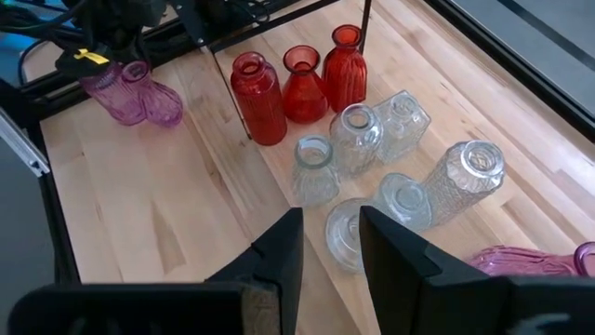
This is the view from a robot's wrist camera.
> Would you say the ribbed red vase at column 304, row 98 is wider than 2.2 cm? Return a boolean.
True
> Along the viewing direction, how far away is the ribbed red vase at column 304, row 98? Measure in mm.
385 mm.
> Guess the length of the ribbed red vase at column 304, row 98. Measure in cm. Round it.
10 cm.
